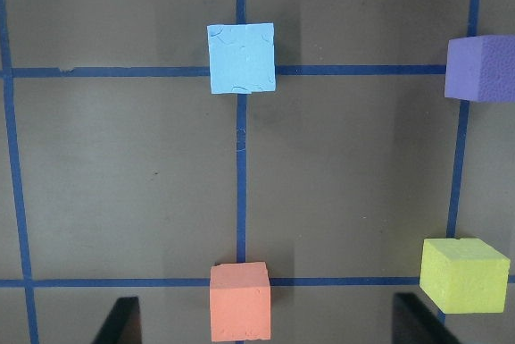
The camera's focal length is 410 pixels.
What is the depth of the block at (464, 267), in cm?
44.3
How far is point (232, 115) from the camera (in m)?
0.44
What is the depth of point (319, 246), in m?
0.47
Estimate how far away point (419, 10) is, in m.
0.42
